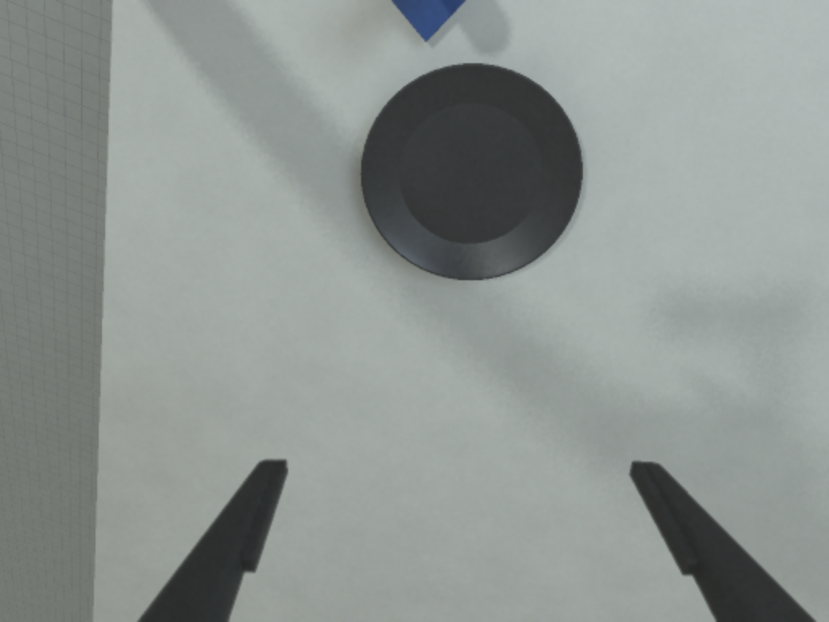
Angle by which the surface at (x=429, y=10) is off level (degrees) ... 0
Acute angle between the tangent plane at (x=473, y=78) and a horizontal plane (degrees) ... 27
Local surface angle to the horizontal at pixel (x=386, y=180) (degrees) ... 24
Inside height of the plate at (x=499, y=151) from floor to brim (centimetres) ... 1
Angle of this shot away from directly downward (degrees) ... 33
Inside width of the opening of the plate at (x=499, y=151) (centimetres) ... 13
